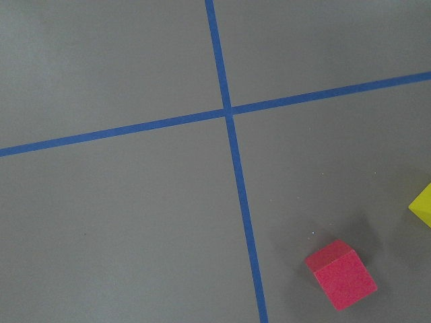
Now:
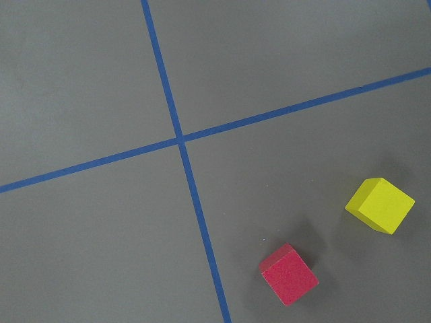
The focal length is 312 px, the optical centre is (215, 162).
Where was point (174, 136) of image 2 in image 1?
[221, 107]
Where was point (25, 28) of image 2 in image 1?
out of view
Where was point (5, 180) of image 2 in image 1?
[24, 139]
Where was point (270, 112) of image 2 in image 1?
[335, 90]
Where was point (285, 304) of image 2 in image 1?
[338, 309]
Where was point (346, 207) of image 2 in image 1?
[410, 206]
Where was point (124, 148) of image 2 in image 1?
[163, 115]
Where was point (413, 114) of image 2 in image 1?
out of view
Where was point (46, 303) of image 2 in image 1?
[64, 279]
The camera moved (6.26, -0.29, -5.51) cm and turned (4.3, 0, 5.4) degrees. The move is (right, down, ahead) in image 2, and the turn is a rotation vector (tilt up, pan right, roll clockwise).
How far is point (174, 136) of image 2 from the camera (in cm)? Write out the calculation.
Match in image 1: (221, 107)
Lens distortion: small
Without the rotation = (221, 107) rotated by (-4.3, 0, -5.4) degrees = (217, 131)
Shift in x = 217 - 174 = 43 px
Pixels from centre = 217 - 215 = 2 px
Depth = (focal length * move right - pixels from centre * move ahead) / shift = (312 * 6.26 - 2 * (-5.51)) / 43 = (1953.12 - (-11.02)) / 43 = 1964.14 / 43 = 45.7 cm
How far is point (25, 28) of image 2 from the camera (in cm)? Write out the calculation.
Match in image 1: out of view, so can't triangulate
Depth ≈ 48.3 cm
